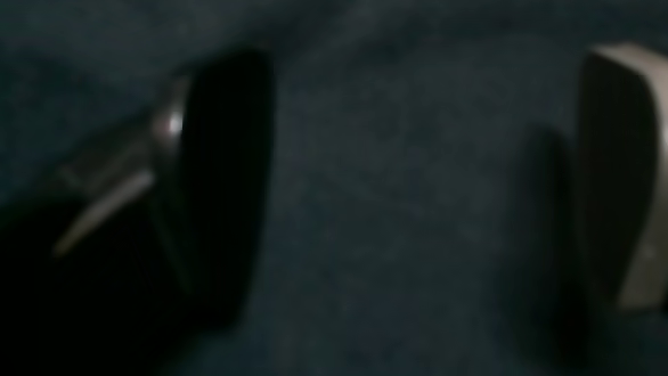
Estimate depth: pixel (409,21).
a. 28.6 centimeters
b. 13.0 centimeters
b. 13.0 centimeters
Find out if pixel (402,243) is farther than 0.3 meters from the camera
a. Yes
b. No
b. No
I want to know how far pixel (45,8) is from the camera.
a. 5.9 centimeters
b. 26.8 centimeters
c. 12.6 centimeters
c. 12.6 centimeters
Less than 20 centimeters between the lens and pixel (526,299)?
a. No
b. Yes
b. Yes
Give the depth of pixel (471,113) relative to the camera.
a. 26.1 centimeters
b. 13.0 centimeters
b. 13.0 centimeters
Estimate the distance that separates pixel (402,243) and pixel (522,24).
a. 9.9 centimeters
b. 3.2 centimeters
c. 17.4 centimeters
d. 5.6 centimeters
d. 5.6 centimeters
